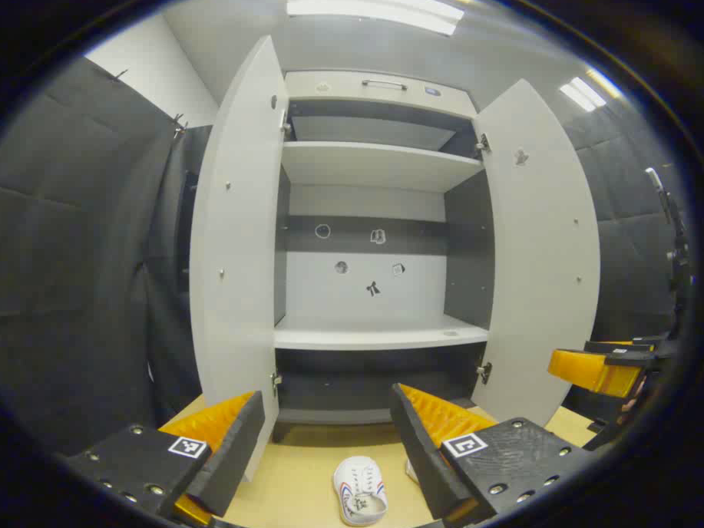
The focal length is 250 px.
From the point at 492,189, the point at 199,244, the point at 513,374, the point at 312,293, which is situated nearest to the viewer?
the point at 199,244

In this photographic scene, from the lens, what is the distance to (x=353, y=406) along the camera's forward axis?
0.449 m

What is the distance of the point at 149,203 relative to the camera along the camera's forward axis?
0.716 meters

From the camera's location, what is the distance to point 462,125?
563mm

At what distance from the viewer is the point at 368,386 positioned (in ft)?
1.783

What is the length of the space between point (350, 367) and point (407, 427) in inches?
23.27

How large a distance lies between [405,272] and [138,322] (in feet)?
3.233

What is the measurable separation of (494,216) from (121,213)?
113.3cm

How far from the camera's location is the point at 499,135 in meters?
0.417

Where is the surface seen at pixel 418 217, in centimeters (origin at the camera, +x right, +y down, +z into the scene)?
(21.1, -16.4, 73.7)

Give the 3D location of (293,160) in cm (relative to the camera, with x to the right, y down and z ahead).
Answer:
(-14.0, -29.5, 55.3)

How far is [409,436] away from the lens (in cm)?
9.2

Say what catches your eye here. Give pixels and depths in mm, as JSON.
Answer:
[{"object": "open shoe cabinet", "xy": [373, 332], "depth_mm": 489}]

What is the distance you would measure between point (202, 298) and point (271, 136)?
352 millimetres

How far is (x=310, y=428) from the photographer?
18.80 inches

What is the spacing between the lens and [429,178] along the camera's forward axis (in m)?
0.650

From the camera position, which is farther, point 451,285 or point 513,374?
point 451,285

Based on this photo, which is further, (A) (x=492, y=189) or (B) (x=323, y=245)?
(B) (x=323, y=245)
